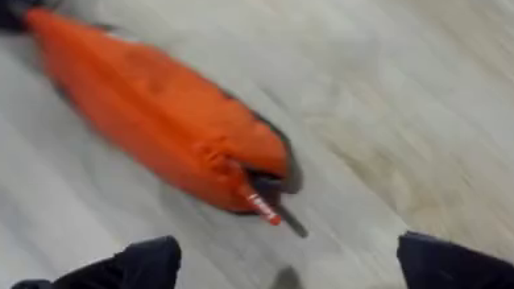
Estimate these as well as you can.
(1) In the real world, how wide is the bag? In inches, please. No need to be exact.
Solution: 3 inches
